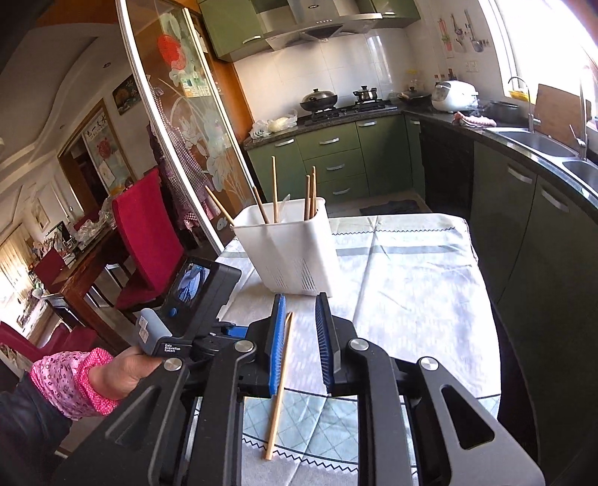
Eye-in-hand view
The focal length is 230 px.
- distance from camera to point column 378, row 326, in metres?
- ~0.306m.
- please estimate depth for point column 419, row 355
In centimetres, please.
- ~24.9cm.
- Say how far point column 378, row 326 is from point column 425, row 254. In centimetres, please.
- ~17.5cm.
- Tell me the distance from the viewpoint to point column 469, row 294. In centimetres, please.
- ~28.2cm.
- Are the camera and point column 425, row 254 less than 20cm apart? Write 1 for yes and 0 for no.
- 0
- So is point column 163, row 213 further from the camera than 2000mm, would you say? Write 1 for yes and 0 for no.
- 0
